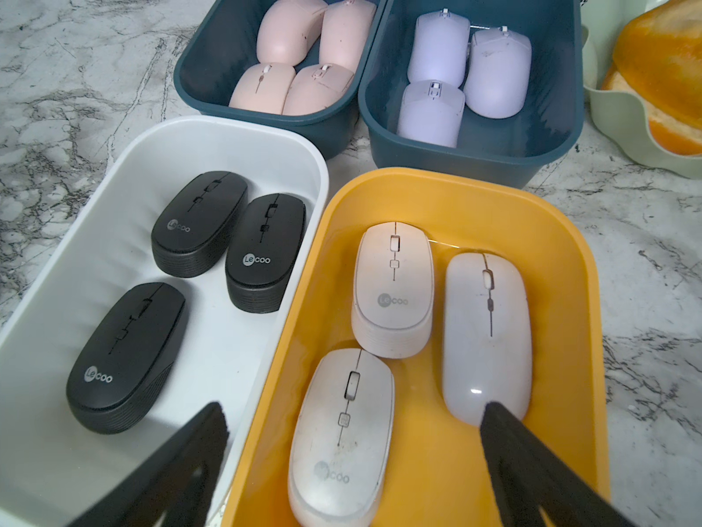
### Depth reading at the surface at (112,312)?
8.8 inches.

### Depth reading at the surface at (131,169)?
9.1 inches.

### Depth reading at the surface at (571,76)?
8.7 inches.

